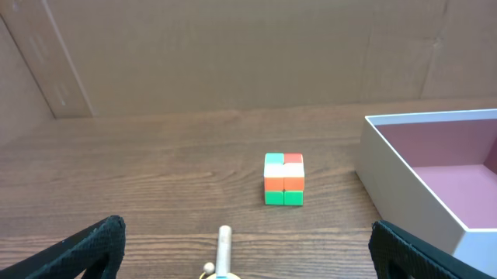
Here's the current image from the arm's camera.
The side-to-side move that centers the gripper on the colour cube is 4 centimetres to the right.
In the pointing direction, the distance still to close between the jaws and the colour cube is 20 centimetres.
